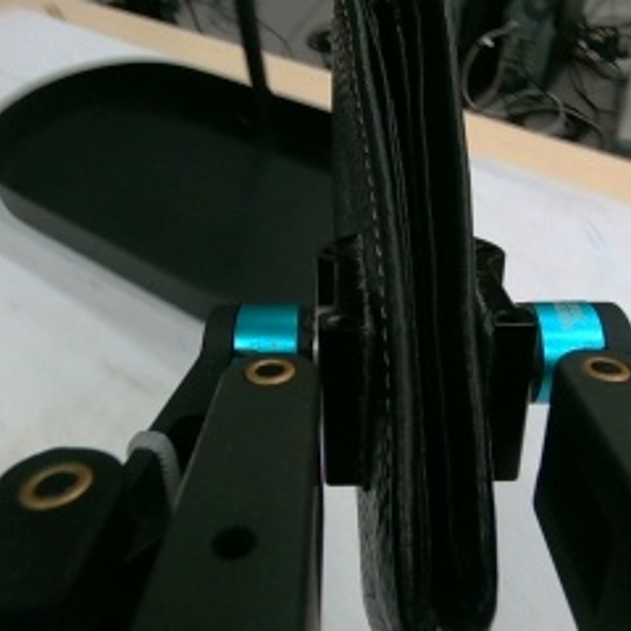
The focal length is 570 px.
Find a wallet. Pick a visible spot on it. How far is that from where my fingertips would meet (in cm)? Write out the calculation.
Where the fingertips would meet: at (404, 348), depth: about 11.2 cm
Wallet: at (400, 164), depth: about 8.3 cm
Ahead = object depth - fingertip depth = 8.3 - 11.2 = -2.9 cm
Right of the fingertips: about -0.3 cm
Down from the fingertips: about -2.9 cm
Straight-line distance = sqrt(ahead^2 + right^2 + down^2) = sqrt((-2.9)^2 + (-0.3)^2 + (-2.9)^2) = 4.1 cm
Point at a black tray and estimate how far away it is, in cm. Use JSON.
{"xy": [132, 159], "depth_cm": 37.4}
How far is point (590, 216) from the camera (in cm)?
32.8
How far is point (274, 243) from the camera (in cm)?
31.2
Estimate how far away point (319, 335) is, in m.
0.09
